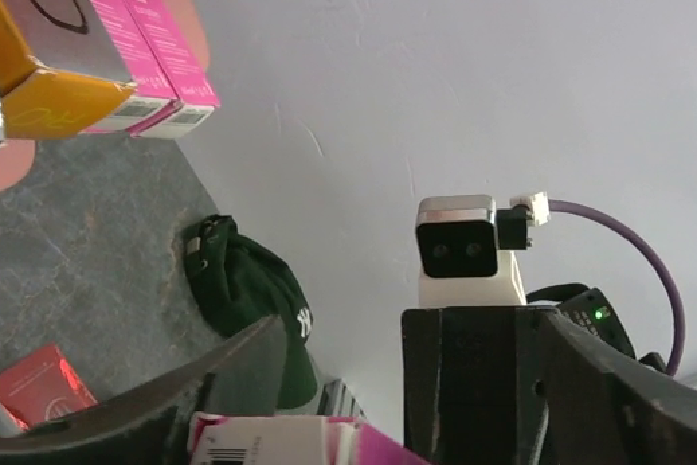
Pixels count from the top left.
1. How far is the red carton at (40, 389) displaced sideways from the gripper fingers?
0.223 m left.
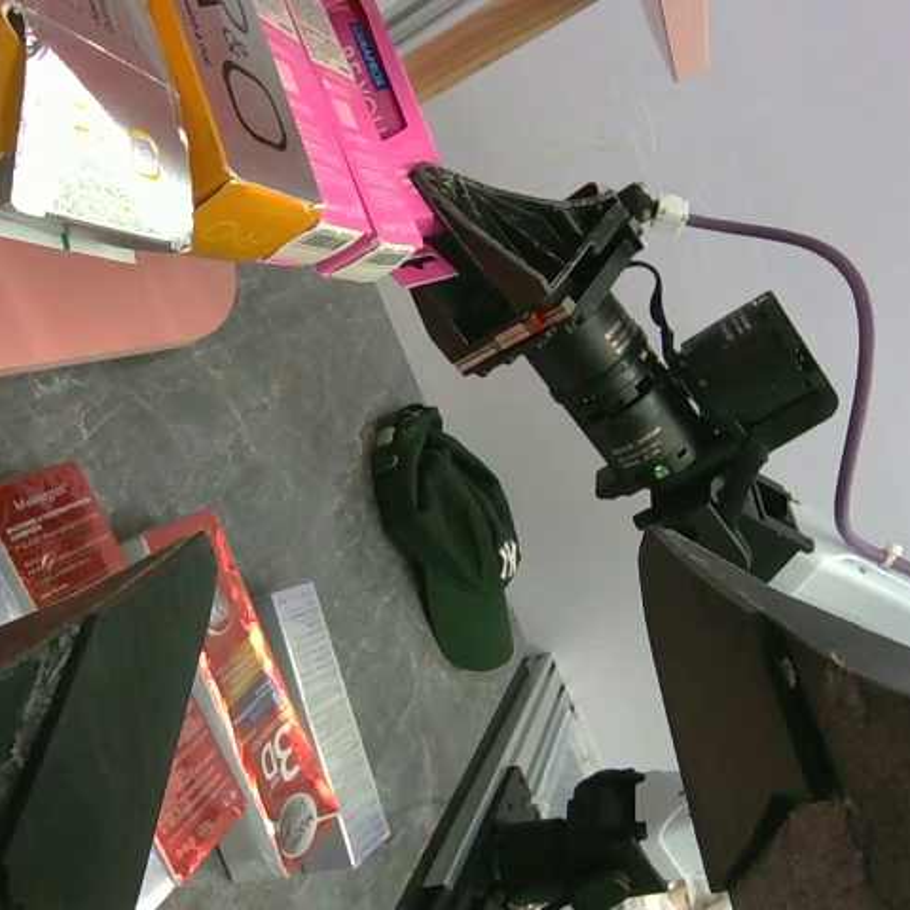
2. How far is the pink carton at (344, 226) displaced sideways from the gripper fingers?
0.029 m left.
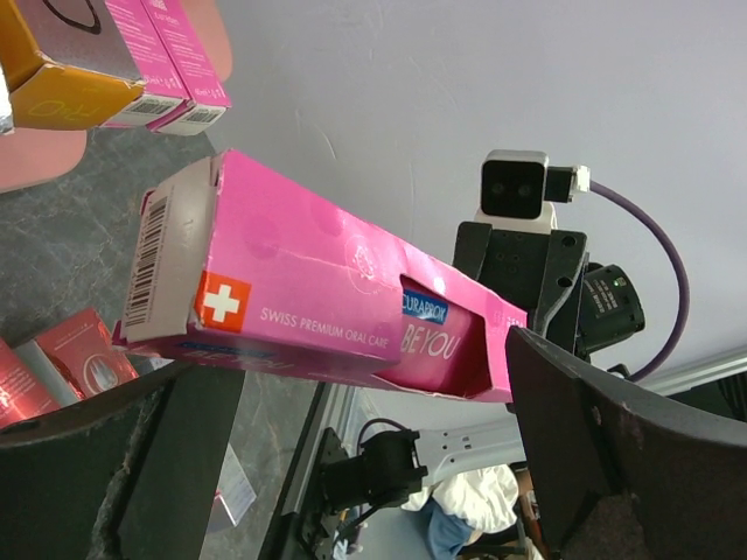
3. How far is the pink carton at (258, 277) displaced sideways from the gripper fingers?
0.022 m left.
